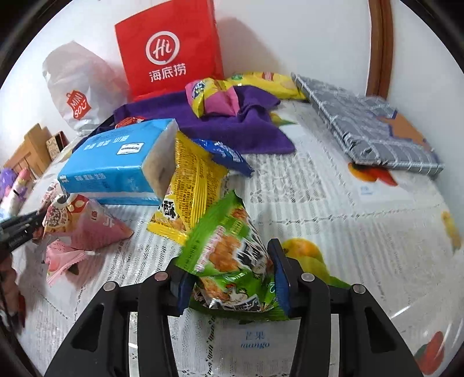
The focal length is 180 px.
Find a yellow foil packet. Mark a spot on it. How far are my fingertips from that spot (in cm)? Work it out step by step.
Where the fingertips would meet: pixel (236, 246), depth ≈ 12.9 cm
Yellow foil packet: pixel (194, 189), depth ≈ 12.2 cm
Ahead = object depth − fingertip depth = 12.2 − 12.9 = -0.7 cm
Right of the fingertips ≈ -3.0 cm
Down from the fingertips ≈ -4.2 cm
Total distance = √(ahead² + right² + down²) = √((-0.7)² + (-3.0)² + (-4.2)²) = 5.2 cm
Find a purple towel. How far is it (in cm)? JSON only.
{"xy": [248, 132], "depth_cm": 19.5}
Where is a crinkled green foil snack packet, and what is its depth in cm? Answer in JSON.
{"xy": [224, 250], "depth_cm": 8.3}
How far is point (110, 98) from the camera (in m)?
0.324
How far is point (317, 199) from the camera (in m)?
0.156
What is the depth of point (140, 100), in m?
0.347
